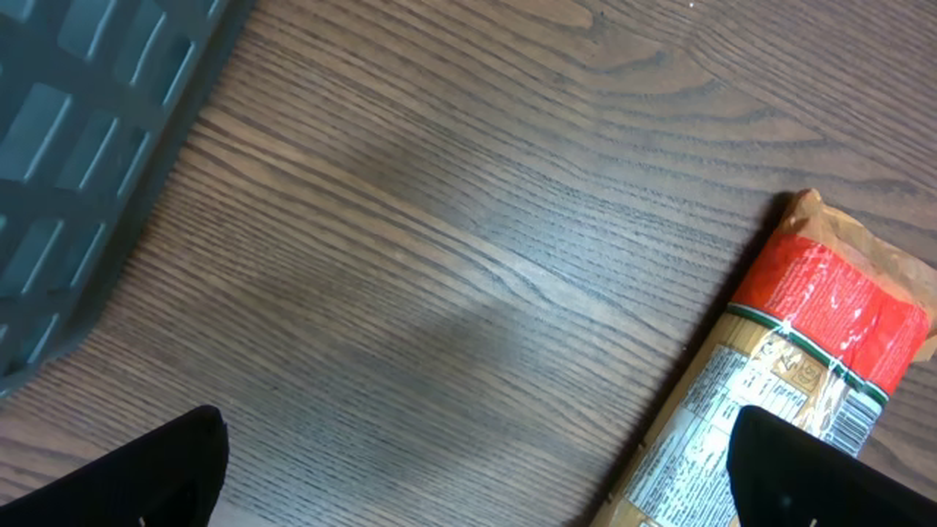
is the gripper left of the packet? Return a boolean. True
Which side of the frame must the barcode be shifted toward so it is in line with the gripper? Left
Using the barcode as the origin, is the packet up or down along the image's vertical axis? Up
